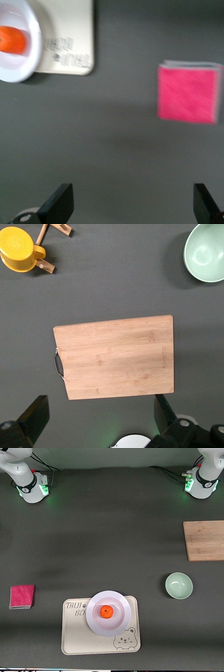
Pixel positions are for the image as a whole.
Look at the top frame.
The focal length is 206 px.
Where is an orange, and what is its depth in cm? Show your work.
Pixel: (8, 39)
Endpoints: (6, 52), (11, 26)
Span in the image = sqrt((11 - 6)^2 + (52 - 26)^2) = 26 px
True span ≈ 6.3 cm
Depth = focal length * true span / span in the image = 206 * 6.3 / 26 = 49.9 cm
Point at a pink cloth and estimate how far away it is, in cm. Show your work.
Pixel: (189, 93)
Endpoints: (157, 90), (222, 93)
Span in the image = sqrt((222 - 157)^2 + (93 - 90)^2) = 65 px
True span ≈ 13.2 cm
Depth = focal length * true span / span in the image = 206 * 13.2 / 65 = 41.8 cm
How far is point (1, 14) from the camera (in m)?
0.539
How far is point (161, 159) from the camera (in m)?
0.488
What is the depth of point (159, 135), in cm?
47.6
